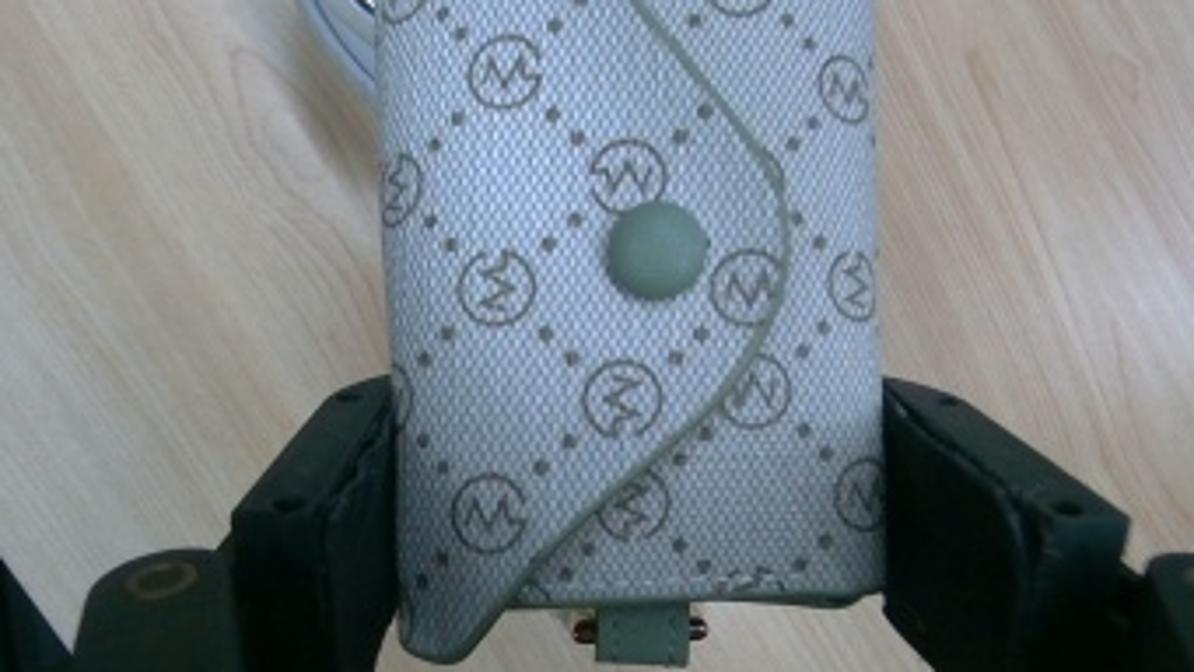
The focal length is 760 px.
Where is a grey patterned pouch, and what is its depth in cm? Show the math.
Position in the image: (625, 288)
Endpoints: (391, 310), (874, 298)
Size in pixels = √((874 − 391)² + (310 − 298)²) = 483 px
True size ≈ 5.4 cm
Depth = focal length × true size / size in pixels = 760 × 5.4 / 483 = 8.5 cm
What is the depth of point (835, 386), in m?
0.084
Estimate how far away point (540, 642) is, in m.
0.244
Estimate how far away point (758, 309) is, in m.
0.082
